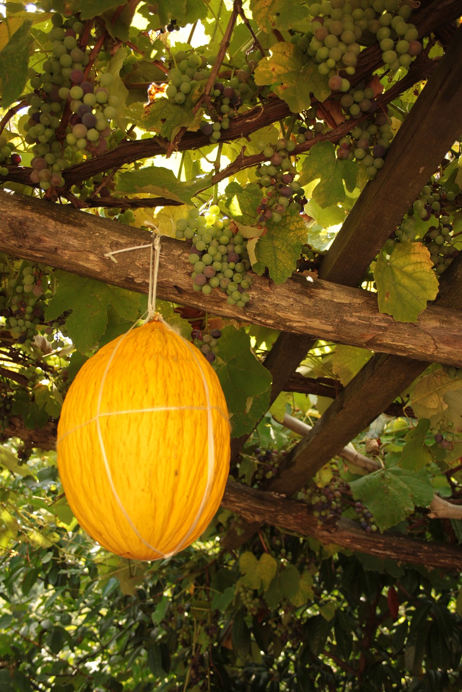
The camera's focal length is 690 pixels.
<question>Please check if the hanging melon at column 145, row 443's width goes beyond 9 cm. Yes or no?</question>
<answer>Yes.</answer>
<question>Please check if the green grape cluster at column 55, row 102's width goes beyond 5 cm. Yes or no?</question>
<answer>Yes.</answer>
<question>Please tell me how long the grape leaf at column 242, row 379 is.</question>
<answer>14.2 cm.</answer>
